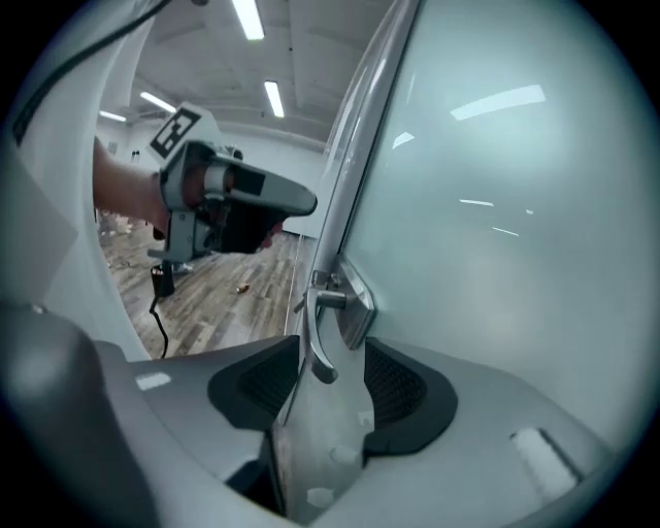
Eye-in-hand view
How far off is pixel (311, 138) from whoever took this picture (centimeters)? about 349.2 cm
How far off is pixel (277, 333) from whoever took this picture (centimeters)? about 128.2 cm
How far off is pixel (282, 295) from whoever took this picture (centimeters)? about 179.9 cm
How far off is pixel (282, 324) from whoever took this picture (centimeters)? about 139.3 cm
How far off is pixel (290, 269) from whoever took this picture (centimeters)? about 244.2 cm
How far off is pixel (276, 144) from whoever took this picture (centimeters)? about 348.8 cm
